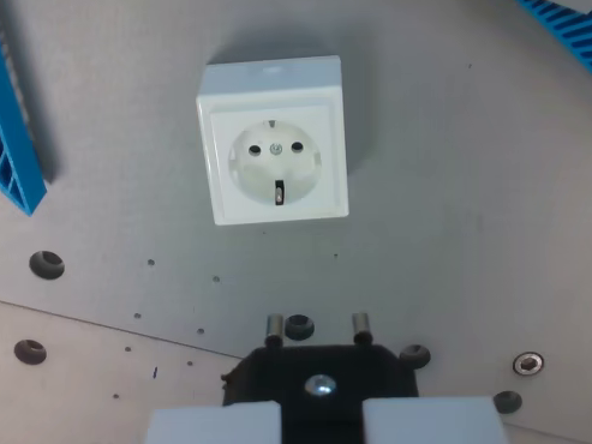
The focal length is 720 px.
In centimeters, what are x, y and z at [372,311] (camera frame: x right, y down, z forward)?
(4.3, 5.0, 40.4)

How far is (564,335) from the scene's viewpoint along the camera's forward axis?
0.41 meters

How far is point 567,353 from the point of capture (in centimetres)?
41.6

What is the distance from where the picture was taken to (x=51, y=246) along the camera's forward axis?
38.7 cm

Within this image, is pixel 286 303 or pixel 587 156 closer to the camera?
pixel 587 156

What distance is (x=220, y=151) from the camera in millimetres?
306

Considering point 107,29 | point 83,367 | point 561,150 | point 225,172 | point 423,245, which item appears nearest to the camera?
point 225,172

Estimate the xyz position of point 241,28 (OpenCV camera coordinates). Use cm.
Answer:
(-2.5, -8.8, 33.2)

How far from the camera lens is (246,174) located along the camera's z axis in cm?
32.3

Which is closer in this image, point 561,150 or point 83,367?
point 561,150

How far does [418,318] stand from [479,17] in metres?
0.17

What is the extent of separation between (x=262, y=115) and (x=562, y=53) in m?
0.14

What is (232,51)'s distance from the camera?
337mm

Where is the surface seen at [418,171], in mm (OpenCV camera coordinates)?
(62, -26, 364)

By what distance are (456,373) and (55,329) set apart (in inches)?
9.10

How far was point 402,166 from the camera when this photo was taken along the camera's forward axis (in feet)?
1.19

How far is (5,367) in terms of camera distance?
1.399 feet

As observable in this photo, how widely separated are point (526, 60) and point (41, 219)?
253mm

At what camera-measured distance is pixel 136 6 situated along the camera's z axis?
0.33 metres

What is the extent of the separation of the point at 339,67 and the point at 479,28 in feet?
0.22

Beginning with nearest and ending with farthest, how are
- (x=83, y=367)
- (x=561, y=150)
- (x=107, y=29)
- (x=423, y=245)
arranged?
(x=107, y=29) < (x=561, y=150) < (x=423, y=245) < (x=83, y=367)

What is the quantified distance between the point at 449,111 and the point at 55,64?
187 mm

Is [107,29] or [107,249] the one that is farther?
[107,249]
